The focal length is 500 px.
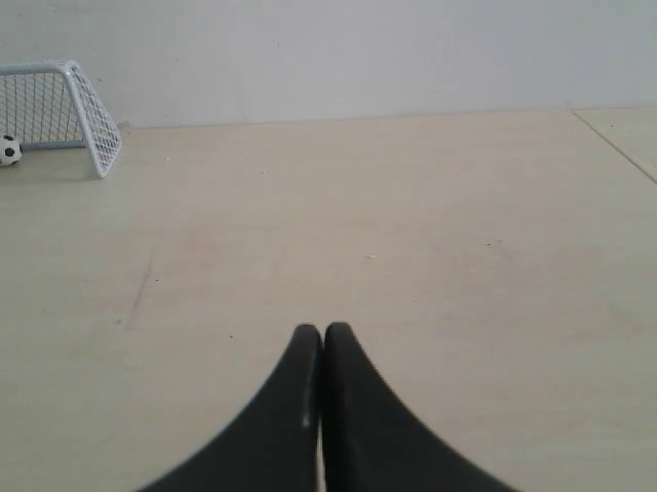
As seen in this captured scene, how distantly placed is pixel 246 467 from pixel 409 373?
0.28 meters

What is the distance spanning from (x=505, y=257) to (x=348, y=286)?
5.41 inches

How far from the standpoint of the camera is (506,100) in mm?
684

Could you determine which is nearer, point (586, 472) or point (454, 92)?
point (586, 472)

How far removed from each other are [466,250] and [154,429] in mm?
280

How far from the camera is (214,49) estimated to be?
63.6cm

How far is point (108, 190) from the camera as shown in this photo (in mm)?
552

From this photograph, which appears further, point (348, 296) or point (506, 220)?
point (506, 220)

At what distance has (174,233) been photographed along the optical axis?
18.83 inches

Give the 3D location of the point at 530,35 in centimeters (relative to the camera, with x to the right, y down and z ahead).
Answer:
(25.2, -23.7, 63.5)

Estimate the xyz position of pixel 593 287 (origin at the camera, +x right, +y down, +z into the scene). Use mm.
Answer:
(206, 48, 395)

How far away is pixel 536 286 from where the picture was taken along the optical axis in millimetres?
398

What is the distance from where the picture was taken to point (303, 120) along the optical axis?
2.272 feet

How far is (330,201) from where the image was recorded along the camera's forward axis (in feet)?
1.69

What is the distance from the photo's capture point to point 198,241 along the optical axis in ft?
1.53

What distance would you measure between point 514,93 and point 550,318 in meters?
0.40

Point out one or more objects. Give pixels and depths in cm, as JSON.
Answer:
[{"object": "goal", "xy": [94, 123], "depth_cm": 56.0}, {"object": "tabletop", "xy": [616, 144], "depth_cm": 60.3}]

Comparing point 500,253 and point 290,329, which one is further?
point 500,253
